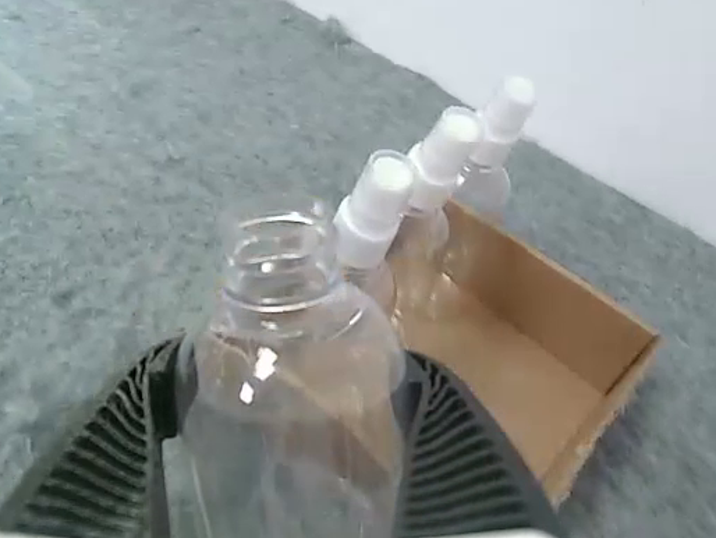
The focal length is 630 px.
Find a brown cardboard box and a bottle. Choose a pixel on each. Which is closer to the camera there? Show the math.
Brown cardboard box: at (545, 349), depth ~ 35.2 cm
Bottle: at (291, 374), depth ~ 11.9 cm
Comparison: 11.9 < 35.2
Answer: bottle
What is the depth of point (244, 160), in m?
0.435
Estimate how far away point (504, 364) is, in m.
0.343
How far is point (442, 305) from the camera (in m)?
0.363
